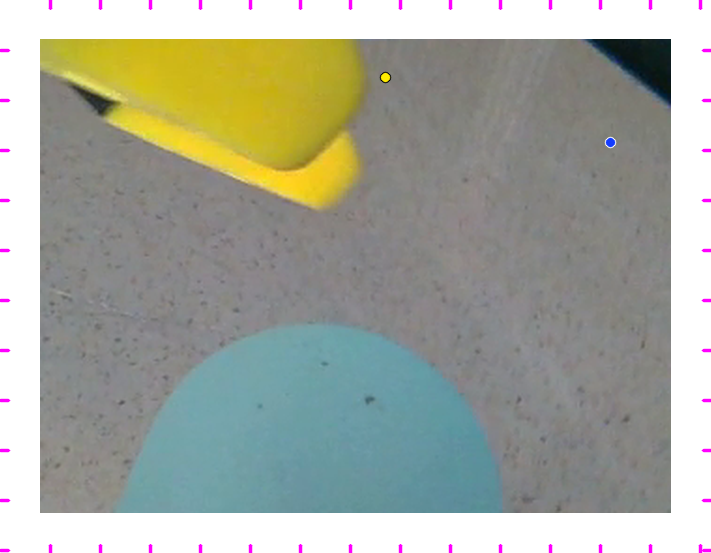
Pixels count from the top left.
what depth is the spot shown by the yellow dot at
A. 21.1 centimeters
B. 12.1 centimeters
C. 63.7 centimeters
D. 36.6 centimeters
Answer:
C
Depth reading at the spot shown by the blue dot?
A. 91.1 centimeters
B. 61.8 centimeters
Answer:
B
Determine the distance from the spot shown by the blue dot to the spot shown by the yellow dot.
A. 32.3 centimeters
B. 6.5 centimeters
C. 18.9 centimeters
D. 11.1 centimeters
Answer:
C
